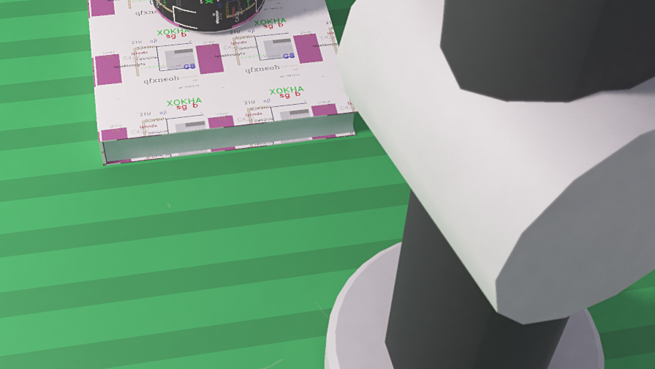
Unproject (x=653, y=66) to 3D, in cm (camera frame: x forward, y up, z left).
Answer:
(31.4, 3.6, -10.0)

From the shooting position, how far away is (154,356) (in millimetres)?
533

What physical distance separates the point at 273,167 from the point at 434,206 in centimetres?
26.6

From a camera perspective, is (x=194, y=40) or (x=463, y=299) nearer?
(x=463, y=299)

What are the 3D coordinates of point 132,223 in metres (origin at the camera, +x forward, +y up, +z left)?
(0.586, -0.022, 0.111)

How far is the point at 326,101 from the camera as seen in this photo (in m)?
0.623

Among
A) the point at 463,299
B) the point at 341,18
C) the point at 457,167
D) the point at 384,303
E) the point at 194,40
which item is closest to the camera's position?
the point at 457,167

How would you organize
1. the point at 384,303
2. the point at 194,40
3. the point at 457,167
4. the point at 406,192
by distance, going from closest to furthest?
the point at 457,167 → the point at 384,303 → the point at 406,192 → the point at 194,40

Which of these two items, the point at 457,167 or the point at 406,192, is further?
the point at 406,192

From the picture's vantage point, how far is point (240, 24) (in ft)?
2.146

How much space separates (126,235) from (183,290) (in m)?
0.050

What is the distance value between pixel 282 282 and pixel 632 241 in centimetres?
24.6

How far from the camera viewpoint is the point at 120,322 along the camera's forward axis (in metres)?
0.545

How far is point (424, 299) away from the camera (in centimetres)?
43.2

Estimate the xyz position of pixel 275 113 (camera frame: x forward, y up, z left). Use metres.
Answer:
(0.615, 0.043, 0.031)

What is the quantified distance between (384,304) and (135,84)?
0.217 metres

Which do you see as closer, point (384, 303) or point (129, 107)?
point (384, 303)

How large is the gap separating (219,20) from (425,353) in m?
0.280

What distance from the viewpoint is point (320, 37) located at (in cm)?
65.8

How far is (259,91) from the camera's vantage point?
62.6 centimetres

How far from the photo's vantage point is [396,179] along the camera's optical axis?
61.5 centimetres

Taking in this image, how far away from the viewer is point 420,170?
0.357 meters

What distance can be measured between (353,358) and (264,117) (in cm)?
17.6
